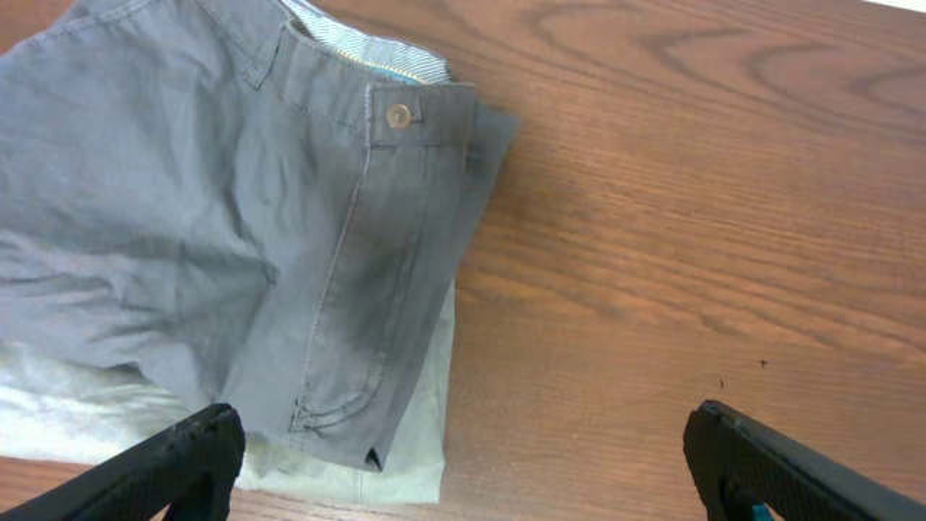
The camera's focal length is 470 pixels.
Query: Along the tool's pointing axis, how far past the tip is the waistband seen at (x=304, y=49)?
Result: Around 21.7 cm.
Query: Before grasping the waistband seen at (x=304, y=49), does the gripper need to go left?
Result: Yes.
